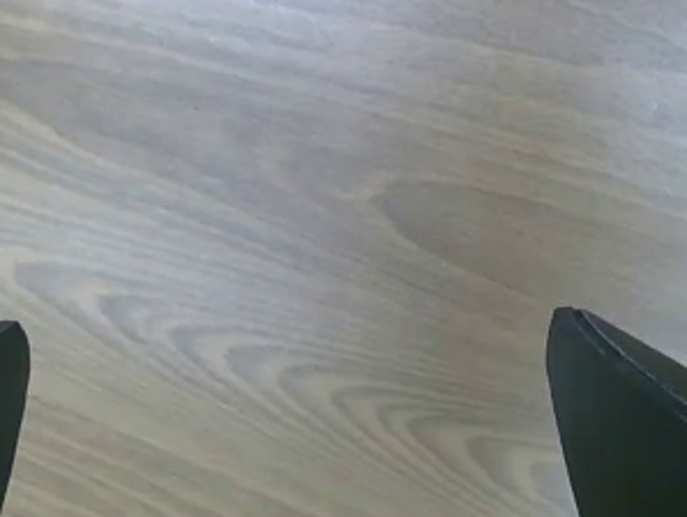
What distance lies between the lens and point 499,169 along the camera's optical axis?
0.285 metres

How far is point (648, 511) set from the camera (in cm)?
10.8

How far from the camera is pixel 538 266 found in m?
0.287

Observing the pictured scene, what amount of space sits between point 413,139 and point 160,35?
93mm

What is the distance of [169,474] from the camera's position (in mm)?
328

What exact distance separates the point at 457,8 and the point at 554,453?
144 mm

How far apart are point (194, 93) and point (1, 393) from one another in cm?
18.4

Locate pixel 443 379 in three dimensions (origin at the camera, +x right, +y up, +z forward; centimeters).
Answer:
(3.2, -3.9, 30.0)

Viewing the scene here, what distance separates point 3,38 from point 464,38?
0.536 ft

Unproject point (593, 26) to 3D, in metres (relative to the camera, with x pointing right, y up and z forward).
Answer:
(0.075, 0.070, 0.272)

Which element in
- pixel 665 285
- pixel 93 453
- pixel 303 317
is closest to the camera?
pixel 665 285

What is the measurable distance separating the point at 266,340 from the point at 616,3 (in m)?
0.155

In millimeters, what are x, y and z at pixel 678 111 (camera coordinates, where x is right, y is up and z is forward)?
(99, 44, 270)

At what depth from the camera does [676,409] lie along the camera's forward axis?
10.0cm

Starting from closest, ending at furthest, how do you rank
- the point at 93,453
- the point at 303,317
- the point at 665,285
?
the point at 665,285
the point at 303,317
the point at 93,453

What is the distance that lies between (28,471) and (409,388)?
0.492 feet

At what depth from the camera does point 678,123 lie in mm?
271

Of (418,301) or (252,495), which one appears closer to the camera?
(418,301)

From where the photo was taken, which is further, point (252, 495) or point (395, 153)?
point (252, 495)

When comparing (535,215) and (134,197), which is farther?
(134,197)

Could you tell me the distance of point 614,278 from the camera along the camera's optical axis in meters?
0.282

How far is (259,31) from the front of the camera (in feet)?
0.970

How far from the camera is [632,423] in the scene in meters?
0.113
